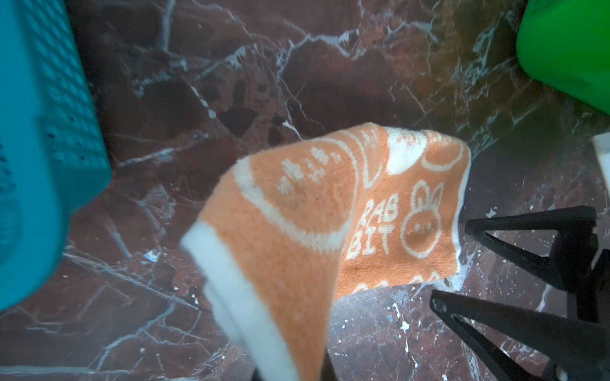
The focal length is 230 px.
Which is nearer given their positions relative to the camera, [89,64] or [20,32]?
[20,32]

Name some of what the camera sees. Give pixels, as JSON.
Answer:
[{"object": "towel", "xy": [310, 212]}]

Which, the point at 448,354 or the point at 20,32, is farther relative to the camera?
the point at 448,354

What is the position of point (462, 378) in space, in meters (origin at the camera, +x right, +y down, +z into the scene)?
(0.176, 0.197, 0.268)

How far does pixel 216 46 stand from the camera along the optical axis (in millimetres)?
181

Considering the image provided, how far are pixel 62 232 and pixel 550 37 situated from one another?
33.7 cm

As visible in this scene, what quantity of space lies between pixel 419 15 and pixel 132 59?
0.245 m

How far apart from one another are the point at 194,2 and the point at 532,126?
0.339 meters

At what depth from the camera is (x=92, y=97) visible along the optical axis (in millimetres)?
167

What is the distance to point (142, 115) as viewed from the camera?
0.176 m

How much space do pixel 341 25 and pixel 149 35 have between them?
0.154 m

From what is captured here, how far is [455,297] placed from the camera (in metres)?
0.157

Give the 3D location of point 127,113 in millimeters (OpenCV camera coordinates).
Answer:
(-138, -56, 173)

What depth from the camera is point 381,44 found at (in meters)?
0.208

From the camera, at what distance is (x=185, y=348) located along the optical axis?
202 mm

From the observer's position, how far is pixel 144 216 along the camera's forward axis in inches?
7.24

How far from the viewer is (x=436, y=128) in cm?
22.8

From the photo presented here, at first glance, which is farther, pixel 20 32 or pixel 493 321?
pixel 493 321
